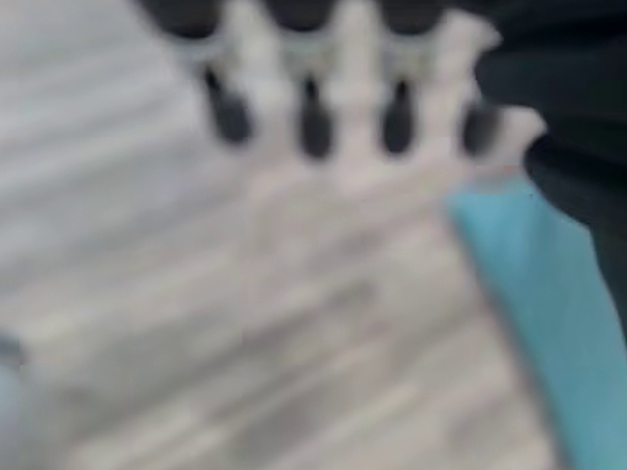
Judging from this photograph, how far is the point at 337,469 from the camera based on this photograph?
542 millimetres

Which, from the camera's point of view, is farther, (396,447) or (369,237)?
(369,237)

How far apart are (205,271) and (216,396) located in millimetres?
128

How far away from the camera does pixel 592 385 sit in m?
0.581

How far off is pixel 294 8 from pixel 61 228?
0.524m

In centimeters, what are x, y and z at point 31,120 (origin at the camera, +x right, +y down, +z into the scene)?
(-29.3, -12.0, 62.8)

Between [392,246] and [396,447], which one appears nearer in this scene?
[396,447]

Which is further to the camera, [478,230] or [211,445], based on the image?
[478,230]

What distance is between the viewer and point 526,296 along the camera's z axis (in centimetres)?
60.6

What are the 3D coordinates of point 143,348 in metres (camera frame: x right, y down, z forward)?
(-0.162, 0.110, 0.556)

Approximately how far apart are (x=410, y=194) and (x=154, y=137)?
298mm

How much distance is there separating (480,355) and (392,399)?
0.114m

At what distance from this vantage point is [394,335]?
0.597m

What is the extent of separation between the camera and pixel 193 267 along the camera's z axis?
0.594 m

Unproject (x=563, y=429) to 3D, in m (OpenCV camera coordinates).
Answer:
(0.278, 0.217, 0.588)

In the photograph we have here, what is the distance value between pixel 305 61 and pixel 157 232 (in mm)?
460

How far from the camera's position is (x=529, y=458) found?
57.7 centimetres

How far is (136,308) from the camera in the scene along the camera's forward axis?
1.870 ft

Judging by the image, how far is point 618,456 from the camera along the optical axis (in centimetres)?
58.3

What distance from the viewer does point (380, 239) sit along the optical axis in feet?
2.089
